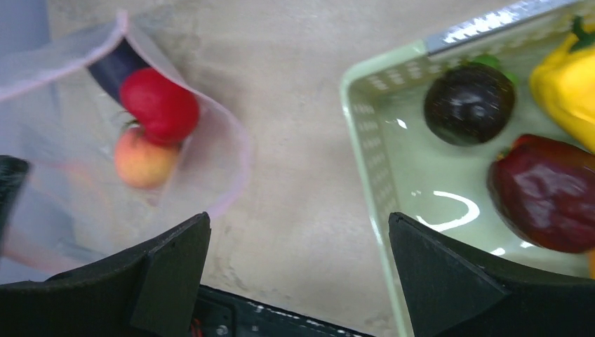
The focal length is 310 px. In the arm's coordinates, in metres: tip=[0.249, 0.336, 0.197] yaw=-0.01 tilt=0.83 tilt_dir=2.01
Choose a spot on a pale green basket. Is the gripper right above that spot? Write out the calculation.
Pale green basket: at (422, 175)
Where the gripper would land: (377, 183)
Offset right in the picture ≈ 0.043 m
Offset up in the picture ≈ 0.010 m
Picture right, in the arm's axes = (cos(yaw), sin(yaw)) = (cos(-0.01), sin(-0.01)) = (1.000, -0.010)
Picture up, in the arm's axes = (-sin(yaw), cos(yaw)) = (0.010, 1.000)
Move = offset right × picture right + offset up × picture up = 0.043 × (1.000, -0.010) + 0.010 × (0.010, 1.000) = (0.043, 0.010) m
New position = tip + move = (0.249, 0.336) + (0.043, 0.010) = (0.292, 0.346) m
Distance to move = √(0.043² + 0.010²) = 0.044 m
Lined up (within 0.02 m)? 0.044 ≥ 0.02, so no
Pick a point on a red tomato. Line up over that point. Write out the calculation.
Red tomato: at (162, 104)
Where the gripper would land: (377, 183)
Offset right in the picture ≈ -0.192 m
Offset up in the picture ≈ 0.080 m
Picture right, in the arm's axes = (cos(yaw), sin(yaw)) = (cos(-0.01), sin(-0.01)) = (1.000, -0.010)
Picture up, in the arm's axes = (-sin(yaw), cos(yaw)) = (0.010, 1.000)
Move = offset right × picture right + offset up × picture up = -0.192 × (1.000, -0.010) + 0.080 × (0.010, 1.000) = (-0.191, 0.082) m
New position = tip + move = (0.249, 0.336) + (-0.191, 0.082) = (0.058, 0.418) m
Distance to move = √((-0.191)² + 0.082²) = 0.208 m
Lined up before moving (within 0.02 m)? 0.208 ≥ 0.02, so no
